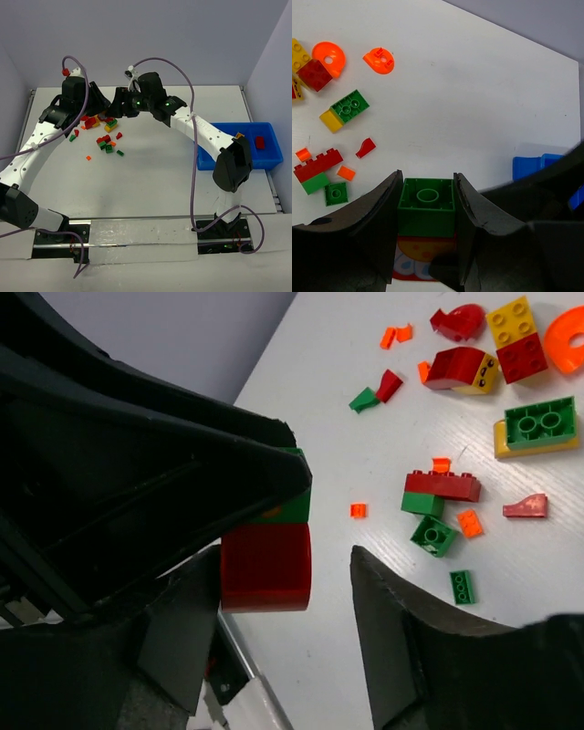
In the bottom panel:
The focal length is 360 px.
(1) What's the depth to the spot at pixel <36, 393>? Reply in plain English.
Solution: Measured from the camera, the spot at pixel <36, 393> is 8.4 cm away.
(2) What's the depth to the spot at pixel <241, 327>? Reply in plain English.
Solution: Measured from the camera, the spot at pixel <241, 327> is 58.6 cm away.
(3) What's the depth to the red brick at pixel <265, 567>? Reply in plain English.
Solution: Measured from the camera, the red brick at pixel <265, 567> is 12.9 cm away.
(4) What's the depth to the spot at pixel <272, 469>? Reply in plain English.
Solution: Measured from the camera, the spot at pixel <272, 469> is 11.5 cm away.
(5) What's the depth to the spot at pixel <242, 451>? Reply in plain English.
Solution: Measured from the camera, the spot at pixel <242, 451> is 11.0 cm away.
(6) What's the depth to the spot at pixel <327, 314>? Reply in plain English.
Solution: Measured from the camera, the spot at pixel <327, 314> is 50.5 cm away.
